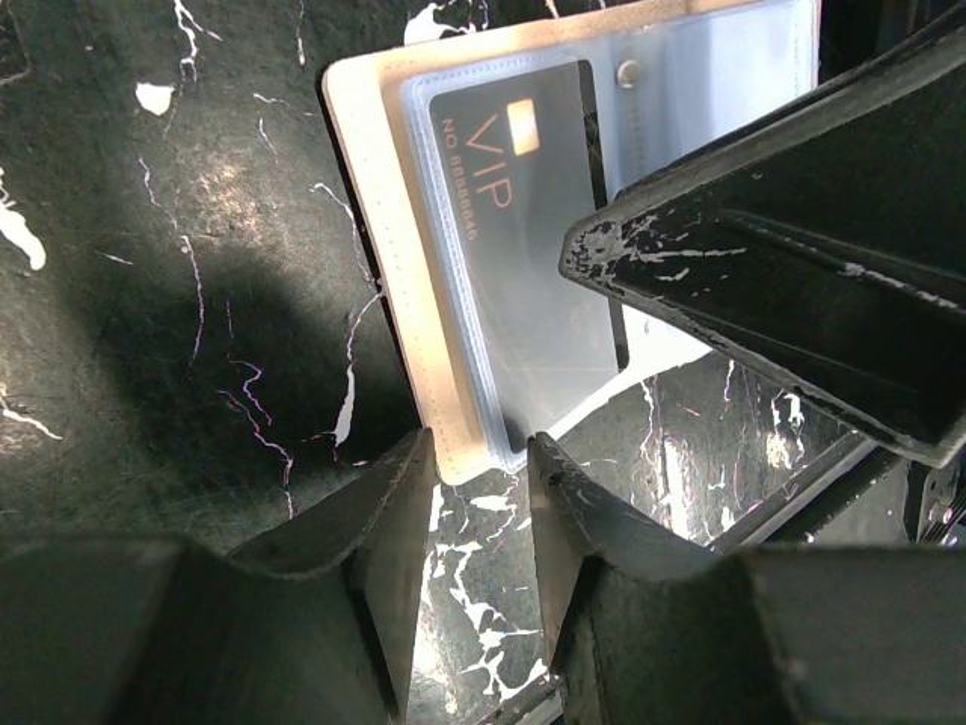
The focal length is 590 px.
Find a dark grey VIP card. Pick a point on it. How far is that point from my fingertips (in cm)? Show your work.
Where the fingertips would meet: at (477, 444), depth: about 14.9 cm
Dark grey VIP card: at (518, 144), depth: about 13.9 cm
Forward = object depth - fingertip depth = 13.9 - 14.9 = -1.0 cm
Right of the fingertips: about 1.0 cm
Down from the fingertips: about -7.2 cm
Total distance = sqrt(forward^2 + right^2 + down^2) = sqrt((-1.0)^2 + 1.0^2 + (-7.2)^2) = 7.3 cm
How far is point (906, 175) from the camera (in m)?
0.093
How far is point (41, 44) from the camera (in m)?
0.094
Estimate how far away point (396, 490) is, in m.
0.101
